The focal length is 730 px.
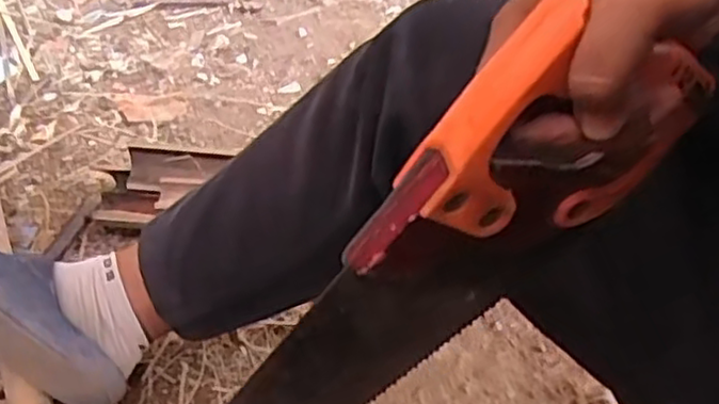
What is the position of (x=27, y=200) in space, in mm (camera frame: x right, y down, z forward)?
(-456, -4, 949)

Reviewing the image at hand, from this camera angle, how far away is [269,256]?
0.612 m

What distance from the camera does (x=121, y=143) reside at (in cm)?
104.7

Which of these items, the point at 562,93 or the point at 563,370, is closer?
the point at 562,93

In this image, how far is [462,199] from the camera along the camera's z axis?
35.1 cm

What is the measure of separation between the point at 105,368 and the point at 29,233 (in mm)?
376

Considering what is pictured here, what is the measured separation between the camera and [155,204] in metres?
0.863

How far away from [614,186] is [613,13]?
107mm

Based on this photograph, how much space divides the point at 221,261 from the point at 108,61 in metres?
0.801

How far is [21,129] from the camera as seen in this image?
1.085 meters

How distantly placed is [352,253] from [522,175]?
0.300ft

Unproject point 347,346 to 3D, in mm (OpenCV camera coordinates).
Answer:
(-8, 79, 398)

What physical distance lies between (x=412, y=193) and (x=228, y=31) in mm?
1113

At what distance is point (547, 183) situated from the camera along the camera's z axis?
38.9 centimetres

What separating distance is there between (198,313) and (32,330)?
146 mm

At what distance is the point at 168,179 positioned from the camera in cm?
87.3

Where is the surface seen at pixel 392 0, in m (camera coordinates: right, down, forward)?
(0.051, -0.395, 1.557)

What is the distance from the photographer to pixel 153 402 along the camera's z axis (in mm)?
721

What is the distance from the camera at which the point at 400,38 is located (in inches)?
23.38
